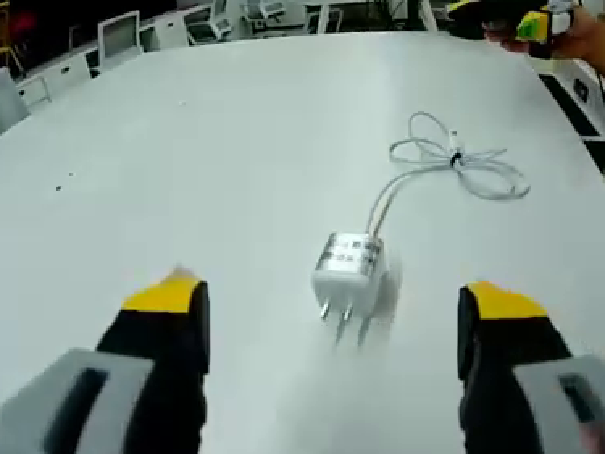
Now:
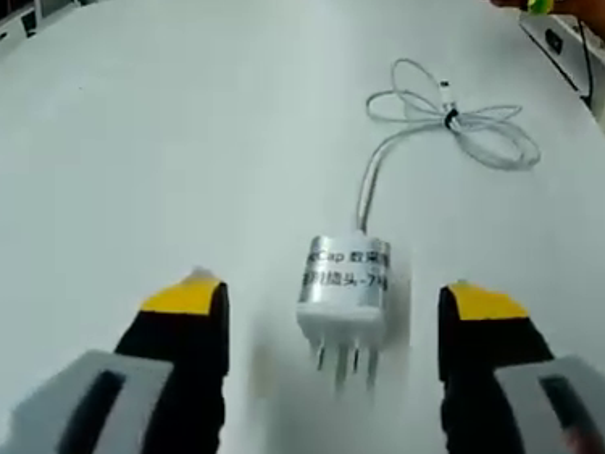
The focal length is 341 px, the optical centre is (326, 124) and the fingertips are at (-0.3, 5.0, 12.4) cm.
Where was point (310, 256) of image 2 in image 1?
[327, 243]
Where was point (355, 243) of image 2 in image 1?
[359, 237]
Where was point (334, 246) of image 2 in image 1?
[344, 238]
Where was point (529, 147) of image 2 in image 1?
[520, 182]
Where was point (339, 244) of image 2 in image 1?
[348, 237]
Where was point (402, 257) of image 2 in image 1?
[396, 259]
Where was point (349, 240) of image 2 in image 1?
[356, 236]
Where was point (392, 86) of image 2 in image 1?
[410, 135]
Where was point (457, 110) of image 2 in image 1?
[460, 153]
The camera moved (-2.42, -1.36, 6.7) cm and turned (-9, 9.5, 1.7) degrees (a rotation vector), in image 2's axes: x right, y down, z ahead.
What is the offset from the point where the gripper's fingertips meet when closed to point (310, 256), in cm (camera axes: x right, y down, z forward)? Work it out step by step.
Match in image 1: (327, 243)
Lens distortion: small
Without the rotation = (327, 243) rotated by (9, -9.5, -1.7) degrees = (274, 187)
Shift in y = 187 - 256 = -69 px
Pixels from centre = 187 - 124 = 63 px
Depth = (focal length * move down - pixels from centre * move ahead) / shift = (341 * (-1.36) - 63 * 6.7) / (-69) = (-463.76 - 422.1) / (-69) = -885.86 / (-69) = 12.8 cm
Right of the camera: about -0.6 cm
Down from the camera: about 5.2 cm
From the fingertips = (right, down, depth) - fingertips = (-0.6, 5.2, 12.8) - (-0.3, 5.0, 12.4) = (-0.3, 0.2, 0.4) cm
Between the fingers? yes
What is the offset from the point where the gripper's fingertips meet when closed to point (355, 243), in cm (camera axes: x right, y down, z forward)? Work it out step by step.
Match in image 1: (359, 237)
Lens distortion: small
Without the rotation = (359, 237) rotated by (9, -9.5, -1.7) degrees = (304, 180)
Shift in y = 180 - 243 = -63 px
Pixels from centre = 180 - 124 = 56 px
Depth = (focal length * move down - pixels from centre * move ahead) / shift = (341 * (-1.36) - 56 * 6.7) / (-63) = (-463.76 - 375.2) / (-63) = -838.96 / (-63) = 13.3 cm
Right of the camera: about 1.2 cm
Down from the camera: about 4.8 cm
From the fingertips = (right, down, depth) - fingertips = (1.2, 4.8, 13.3) - (-0.3, 5.0, 12.4) = (1.5, -0.2, 0.9) cm
Between the fingers? maybe
